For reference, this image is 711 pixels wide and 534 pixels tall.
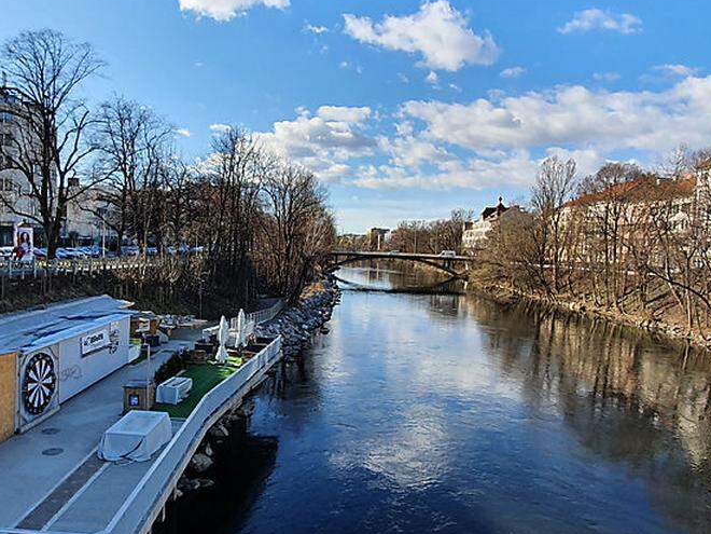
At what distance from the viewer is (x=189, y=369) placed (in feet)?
77.1

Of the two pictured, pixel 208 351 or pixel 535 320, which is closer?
pixel 208 351

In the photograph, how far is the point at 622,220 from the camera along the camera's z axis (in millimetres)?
66153

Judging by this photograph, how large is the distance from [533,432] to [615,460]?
124 inches

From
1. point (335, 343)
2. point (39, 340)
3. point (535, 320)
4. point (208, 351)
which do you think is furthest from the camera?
point (535, 320)

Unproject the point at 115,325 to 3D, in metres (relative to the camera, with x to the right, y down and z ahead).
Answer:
(-9.28, 2.25, 23.15)

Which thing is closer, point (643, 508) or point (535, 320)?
point (643, 508)

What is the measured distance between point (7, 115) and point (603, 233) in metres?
62.0

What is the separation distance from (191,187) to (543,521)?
4234 centimetres

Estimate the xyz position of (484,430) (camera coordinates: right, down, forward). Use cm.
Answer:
(476, 624, 2468)

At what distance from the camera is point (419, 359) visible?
38.4 metres

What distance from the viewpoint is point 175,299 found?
4162cm

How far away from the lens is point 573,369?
38.1 metres

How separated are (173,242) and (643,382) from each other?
35.3 m

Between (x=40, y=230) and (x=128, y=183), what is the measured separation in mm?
31181

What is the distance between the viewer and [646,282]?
208 feet

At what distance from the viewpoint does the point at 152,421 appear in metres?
15.0

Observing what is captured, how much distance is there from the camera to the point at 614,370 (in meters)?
38.4

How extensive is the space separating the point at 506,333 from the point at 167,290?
87.4ft

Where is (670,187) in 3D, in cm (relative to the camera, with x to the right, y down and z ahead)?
(2561, -655, 5636)

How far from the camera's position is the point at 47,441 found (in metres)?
15.0

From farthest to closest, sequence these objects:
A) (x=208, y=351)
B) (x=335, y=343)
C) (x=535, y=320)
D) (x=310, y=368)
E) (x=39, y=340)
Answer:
1. (x=535, y=320)
2. (x=335, y=343)
3. (x=310, y=368)
4. (x=208, y=351)
5. (x=39, y=340)
